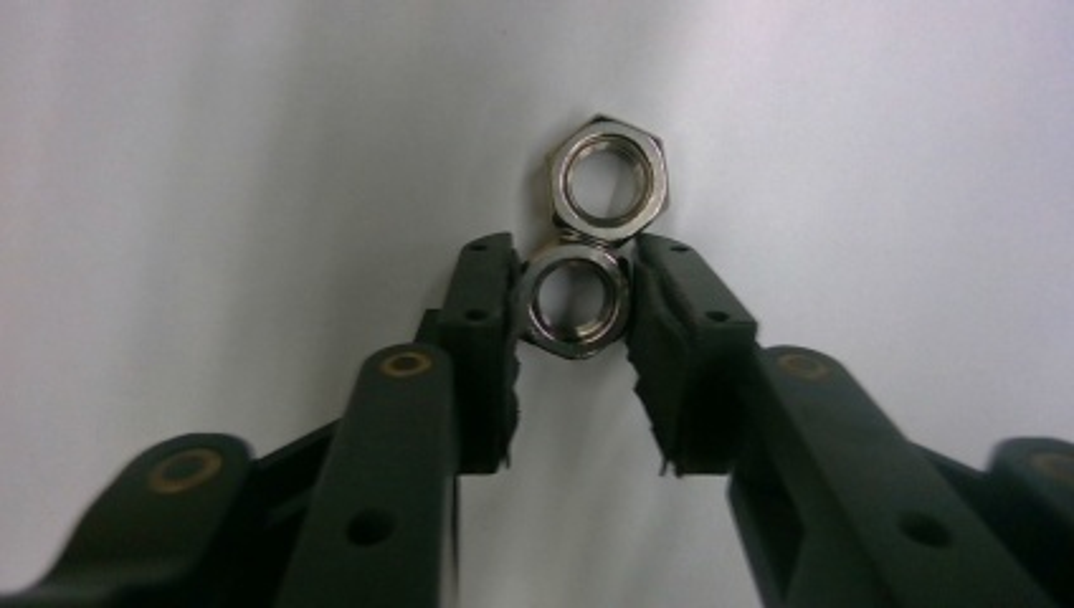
Teleop here, how wide is the nut at (606, 135) so I can set the jaws?
A. 0.02 m B. 0.01 m C. 0.04 m
Answer: A. 0.02 m
